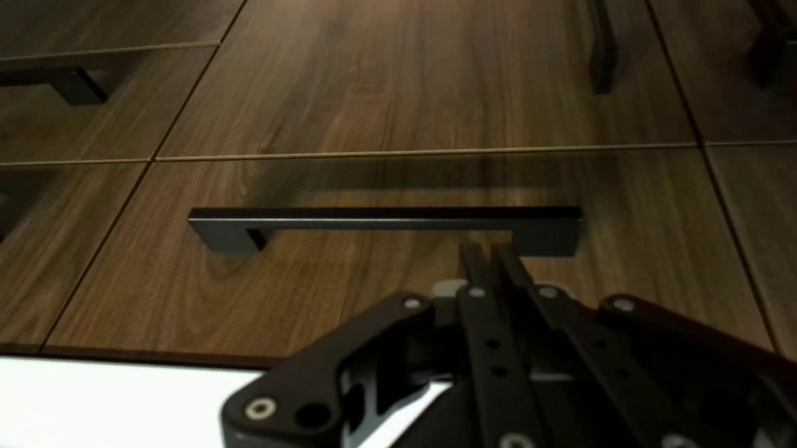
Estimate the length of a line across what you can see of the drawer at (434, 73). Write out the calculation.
Physical size ≈ 38.4 cm
Edge pixels: (201, 80), (668, 68)
Size in pixels = sqrt((668 - 201)^2 + (80 - 68)^2) = 467 px
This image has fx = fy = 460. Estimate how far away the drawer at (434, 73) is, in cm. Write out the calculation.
Distance = focal length * physical size / size in pixels = 460 * 38.4 / 467 = 37.8 cm
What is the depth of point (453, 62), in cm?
37.7
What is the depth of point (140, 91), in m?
0.42
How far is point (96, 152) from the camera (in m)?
0.37
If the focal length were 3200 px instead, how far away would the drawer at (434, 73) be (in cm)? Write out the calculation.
Distance = focal length * physical size / size in pixels = 3200 * 38.4 / 467 = 263.1 cm
